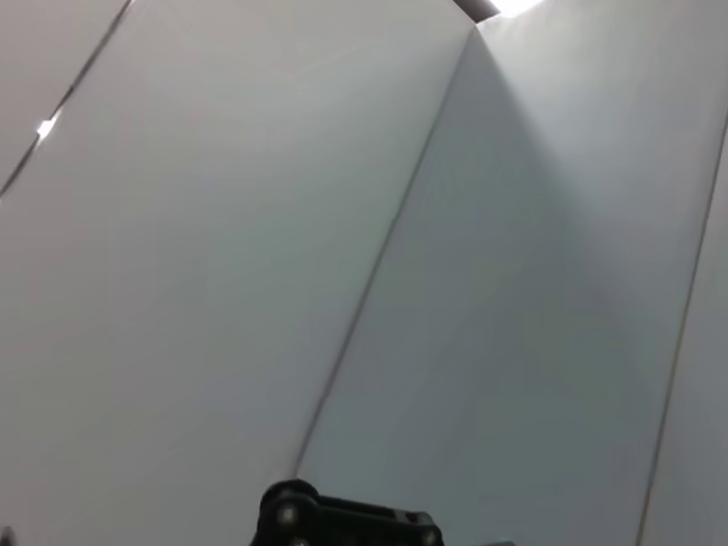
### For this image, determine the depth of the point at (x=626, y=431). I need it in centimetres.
60.1 centimetres.

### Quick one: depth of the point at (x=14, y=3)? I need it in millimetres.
734 millimetres.

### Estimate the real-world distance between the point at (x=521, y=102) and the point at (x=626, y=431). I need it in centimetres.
45.8 centimetres.

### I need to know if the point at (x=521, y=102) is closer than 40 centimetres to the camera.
No.

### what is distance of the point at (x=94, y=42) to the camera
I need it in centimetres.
78.0 centimetres.

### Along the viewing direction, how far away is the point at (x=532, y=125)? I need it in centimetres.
90.4 centimetres.

